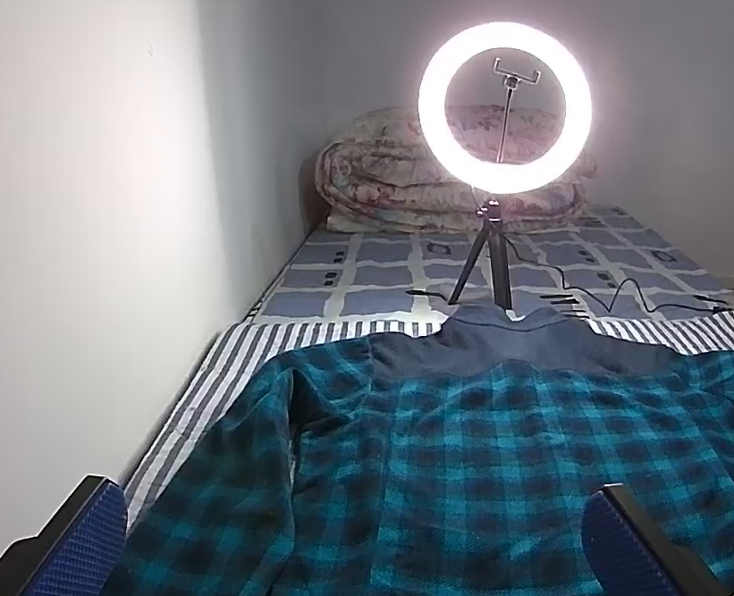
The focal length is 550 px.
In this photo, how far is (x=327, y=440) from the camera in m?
0.57

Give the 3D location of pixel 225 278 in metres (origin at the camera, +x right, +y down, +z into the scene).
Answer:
(-0.234, -0.034, 0.895)

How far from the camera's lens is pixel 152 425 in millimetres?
627

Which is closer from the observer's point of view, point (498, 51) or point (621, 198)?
point (498, 51)

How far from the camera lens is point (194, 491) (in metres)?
0.49

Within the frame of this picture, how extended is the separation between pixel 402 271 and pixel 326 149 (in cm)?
48.5

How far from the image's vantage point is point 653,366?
0.69 meters

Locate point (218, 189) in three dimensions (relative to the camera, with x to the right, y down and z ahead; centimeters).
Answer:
(-24.0, -17.8, 86.2)

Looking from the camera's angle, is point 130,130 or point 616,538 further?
point 130,130

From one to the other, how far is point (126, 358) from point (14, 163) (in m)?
0.26

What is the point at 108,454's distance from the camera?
0.53m

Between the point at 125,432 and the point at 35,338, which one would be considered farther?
the point at 125,432

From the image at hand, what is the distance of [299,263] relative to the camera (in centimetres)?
125.2

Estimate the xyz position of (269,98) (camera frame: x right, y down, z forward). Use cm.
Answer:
(-20.7, -43.4, 112.5)

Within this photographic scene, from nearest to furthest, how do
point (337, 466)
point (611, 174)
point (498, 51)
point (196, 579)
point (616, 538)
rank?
point (616, 538) < point (196, 579) < point (337, 466) < point (498, 51) < point (611, 174)

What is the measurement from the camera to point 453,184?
4.741ft

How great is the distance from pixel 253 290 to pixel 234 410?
0.45 meters

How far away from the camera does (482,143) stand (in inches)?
35.45

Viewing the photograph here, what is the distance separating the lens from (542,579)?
0.38 m

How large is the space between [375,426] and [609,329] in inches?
17.68

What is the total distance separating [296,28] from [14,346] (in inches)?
47.31

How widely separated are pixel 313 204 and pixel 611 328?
0.95 meters

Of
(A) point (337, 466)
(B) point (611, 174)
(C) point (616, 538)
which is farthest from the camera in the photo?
(B) point (611, 174)
